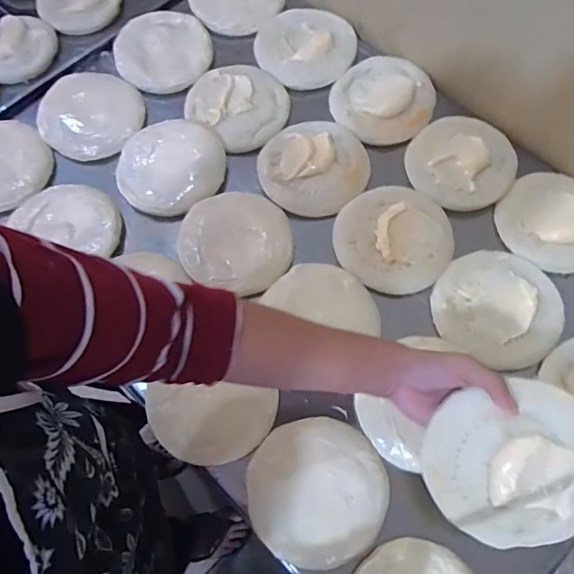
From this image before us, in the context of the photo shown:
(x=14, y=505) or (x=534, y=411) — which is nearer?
(x=14, y=505)

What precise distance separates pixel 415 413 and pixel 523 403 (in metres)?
0.10

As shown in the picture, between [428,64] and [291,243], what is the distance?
1.180ft

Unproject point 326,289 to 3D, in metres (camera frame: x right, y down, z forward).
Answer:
(0.050, 0.004, 0.626)

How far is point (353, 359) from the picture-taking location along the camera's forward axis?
0.46m

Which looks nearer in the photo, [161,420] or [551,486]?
[551,486]

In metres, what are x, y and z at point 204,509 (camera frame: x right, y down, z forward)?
(-0.207, 0.561, 1.248)

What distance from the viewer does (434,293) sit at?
0.62 meters

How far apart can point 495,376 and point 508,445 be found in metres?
0.06

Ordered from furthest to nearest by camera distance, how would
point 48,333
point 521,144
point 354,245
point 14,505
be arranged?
point 521,144 > point 354,245 > point 48,333 > point 14,505

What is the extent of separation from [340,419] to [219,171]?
0.37m

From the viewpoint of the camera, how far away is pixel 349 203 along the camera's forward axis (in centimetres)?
67.5

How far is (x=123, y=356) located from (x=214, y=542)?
101.5cm

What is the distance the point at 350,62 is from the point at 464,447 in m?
0.58

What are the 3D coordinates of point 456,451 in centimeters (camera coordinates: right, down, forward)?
(15.4, 14.9, 45.2)

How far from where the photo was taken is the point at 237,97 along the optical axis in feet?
2.43

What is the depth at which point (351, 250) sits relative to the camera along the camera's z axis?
25.40 inches

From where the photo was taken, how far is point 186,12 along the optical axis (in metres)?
0.81

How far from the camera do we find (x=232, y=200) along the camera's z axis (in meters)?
0.67

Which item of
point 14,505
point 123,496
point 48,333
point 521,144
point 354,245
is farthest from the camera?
point 521,144

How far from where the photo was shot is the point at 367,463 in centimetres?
52.8

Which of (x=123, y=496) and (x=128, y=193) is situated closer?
(x=123, y=496)

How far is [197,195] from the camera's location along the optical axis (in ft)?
2.27
